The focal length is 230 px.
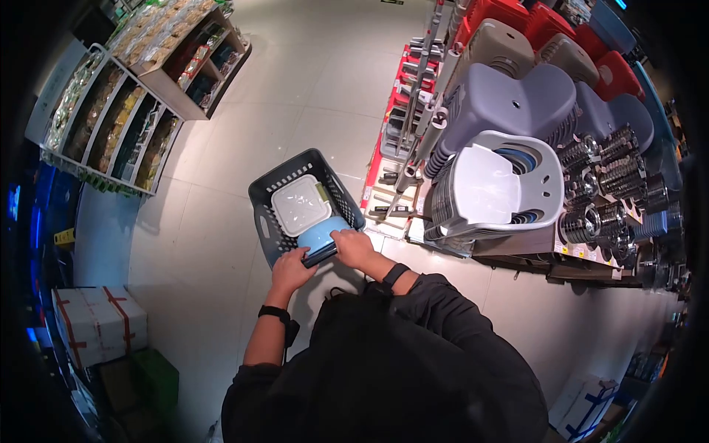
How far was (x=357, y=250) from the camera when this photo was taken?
0.51m

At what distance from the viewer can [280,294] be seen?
45.7cm

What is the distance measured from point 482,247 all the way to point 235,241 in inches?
60.78

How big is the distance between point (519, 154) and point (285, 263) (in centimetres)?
86.2

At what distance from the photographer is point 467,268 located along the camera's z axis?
1285 mm

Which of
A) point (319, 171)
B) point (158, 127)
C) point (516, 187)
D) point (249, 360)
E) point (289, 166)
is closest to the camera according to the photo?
point (249, 360)

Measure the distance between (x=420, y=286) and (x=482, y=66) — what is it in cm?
96.2

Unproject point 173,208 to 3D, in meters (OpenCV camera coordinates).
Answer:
(-1.432, -0.080, 1.365)

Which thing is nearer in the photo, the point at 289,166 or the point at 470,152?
the point at 470,152

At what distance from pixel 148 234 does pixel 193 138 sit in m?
0.94

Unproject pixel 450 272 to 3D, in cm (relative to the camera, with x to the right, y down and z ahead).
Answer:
(58.7, 33.2, 127.8)

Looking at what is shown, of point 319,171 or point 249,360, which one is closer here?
point 249,360

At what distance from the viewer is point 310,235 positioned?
104.5 centimetres

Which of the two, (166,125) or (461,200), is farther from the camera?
(166,125)

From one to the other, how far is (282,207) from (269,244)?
11.15 inches

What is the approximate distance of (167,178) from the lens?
4.542 feet

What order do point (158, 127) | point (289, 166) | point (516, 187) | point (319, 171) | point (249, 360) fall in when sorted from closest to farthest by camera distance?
point (249, 360), point (516, 187), point (289, 166), point (319, 171), point (158, 127)

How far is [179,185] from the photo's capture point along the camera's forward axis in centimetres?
140.3

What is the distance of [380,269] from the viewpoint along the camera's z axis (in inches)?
18.28

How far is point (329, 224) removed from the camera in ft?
3.53

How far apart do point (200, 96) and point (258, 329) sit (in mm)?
1824

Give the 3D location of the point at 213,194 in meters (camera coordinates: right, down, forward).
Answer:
(-1.037, -0.178, 1.424)

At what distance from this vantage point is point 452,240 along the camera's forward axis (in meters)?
1.19
